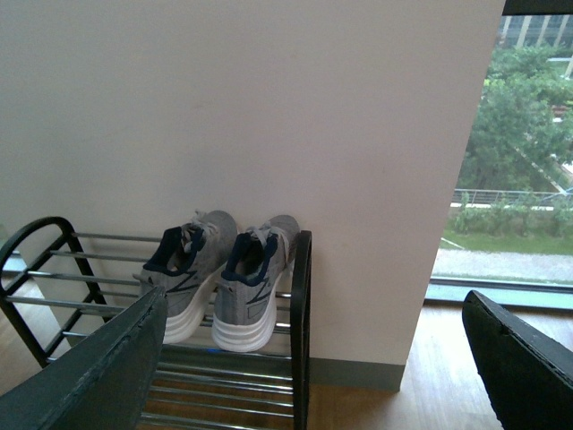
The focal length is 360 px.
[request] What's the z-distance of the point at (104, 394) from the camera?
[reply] Close to 2.7 inches.
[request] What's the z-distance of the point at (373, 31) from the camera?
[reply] Close to 18.8 inches.
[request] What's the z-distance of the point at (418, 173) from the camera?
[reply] Close to 22.9 inches.
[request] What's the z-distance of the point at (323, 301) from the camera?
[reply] Close to 29.9 inches.
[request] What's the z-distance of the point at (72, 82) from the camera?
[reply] Close to 22.0 inches.
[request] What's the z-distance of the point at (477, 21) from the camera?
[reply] Close to 18.0 inches.
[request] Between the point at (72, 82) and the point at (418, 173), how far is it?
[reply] Around 22.5 inches.
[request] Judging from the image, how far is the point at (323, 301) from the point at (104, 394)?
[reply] About 28.1 inches, straight-line.
